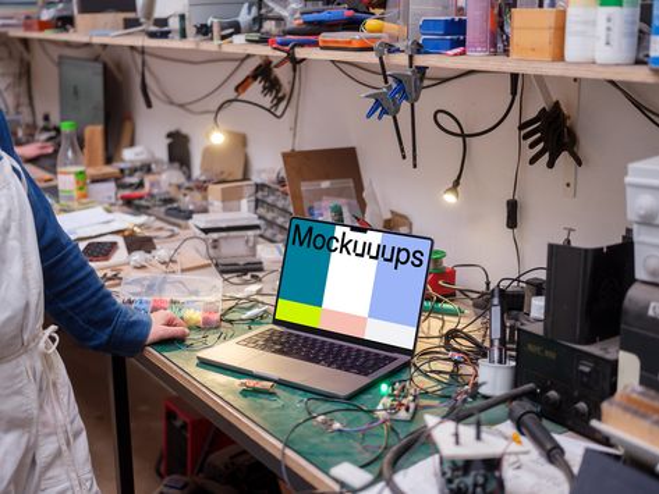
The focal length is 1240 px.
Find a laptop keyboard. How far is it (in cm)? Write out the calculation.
Position in the image: (318, 351)
Opposite edges: (238, 341), (390, 362)
Span in pixels = sqrt((390 - 238)^2 + (362 - 341)^2) = 153 px
Actual span ≈ 28.9 cm
Distance = focal length * actual span / span in pixels = 1240 * 28.9 / 153 = 234.2 cm
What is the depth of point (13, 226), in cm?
210.5
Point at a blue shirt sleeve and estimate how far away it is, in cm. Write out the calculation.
Position in the image: (81, 290)
Opposite edges: (18, 162), (124, 355)
Span in pixels = sqrt((124 - 18)^2 + (355 - 162)^2) = 220 px
Actual span ≈ 41.0 cm
Distance = focal length * actual span / span in pixels = 1240 * 41.0 / 220 = 231.1 cm
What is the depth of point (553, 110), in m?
2.413
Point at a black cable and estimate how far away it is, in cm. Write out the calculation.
Position in the image: (517, 174)
Opposite edges: (517, 274), (523, 75)
Span in pixels = sqrt((523 - 517)^2 + (274 - 75)^2) = 199 px
Actual span ≈ 41.1 cm
Distance = focal length * actual span / span in pixels = 1240 * 41.1 / 199 = 256.1 cm
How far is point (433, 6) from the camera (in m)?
2.353
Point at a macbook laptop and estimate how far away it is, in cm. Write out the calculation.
Position in the image: (337, 309)
Opposite edges: (248, 373), (429, 240)
Span in pixels = sqrt((429 - 248)^2 + (373 - 240)^2) = 225 px
Actual span ≈ 42.7 cm
Distance = focal length * actual span / span in pixels = 1240 * 42.7 / 225 = 235.3 cm
